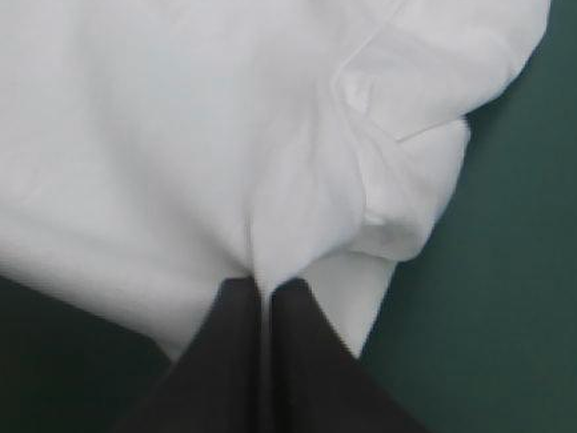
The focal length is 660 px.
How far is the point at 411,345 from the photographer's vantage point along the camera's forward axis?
25.8cm

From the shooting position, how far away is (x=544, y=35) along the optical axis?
11.54 inches

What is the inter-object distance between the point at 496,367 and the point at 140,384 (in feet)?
0.436

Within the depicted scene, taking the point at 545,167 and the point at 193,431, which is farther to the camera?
the point at 545,167

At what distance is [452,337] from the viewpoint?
25.8 cm

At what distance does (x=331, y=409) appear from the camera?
0.079 metres

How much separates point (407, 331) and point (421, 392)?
0.072 feet

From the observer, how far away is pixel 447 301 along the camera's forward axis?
0.262m

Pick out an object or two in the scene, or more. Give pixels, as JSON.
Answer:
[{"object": "sleeve", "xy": [428, 104]}]

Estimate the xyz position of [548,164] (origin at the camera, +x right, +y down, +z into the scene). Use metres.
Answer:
(0.105, -0.022, 0.275)

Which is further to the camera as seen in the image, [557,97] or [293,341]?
[557,97]

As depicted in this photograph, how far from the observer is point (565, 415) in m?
0.247

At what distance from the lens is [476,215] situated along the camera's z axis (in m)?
0.271

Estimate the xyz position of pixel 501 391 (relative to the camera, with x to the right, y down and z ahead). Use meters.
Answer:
(0.076, 0.062, 0.251)

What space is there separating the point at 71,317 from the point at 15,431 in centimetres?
4.6

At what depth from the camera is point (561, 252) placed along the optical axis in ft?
0.866

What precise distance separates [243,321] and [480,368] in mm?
175
